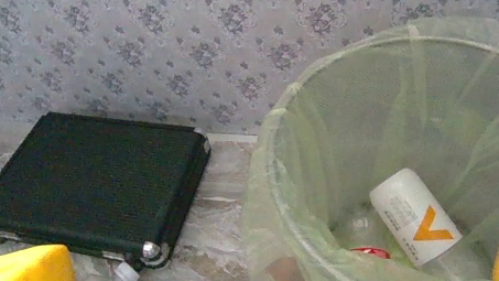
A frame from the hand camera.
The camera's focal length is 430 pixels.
[request] The bin at (x=455, y=84) is the goal; which way does the black case at (x=91, y=183) move relative to the camera: farther or closer?
[reply] closer
[request] In the wrist camera image, does the black case at (x=91, y=183) need to be moved right or left to be at the bin at (x=455, y=84)?
[reply] right
[request] I'm curious, is the black case at (x=91, y=183) narrower than 0.3 m?
[reply] yes
[request] To get to the black case at (x=91, y=183), does the bin at (x=455, y=84) need to travel up or down in the frame?
[reply] down
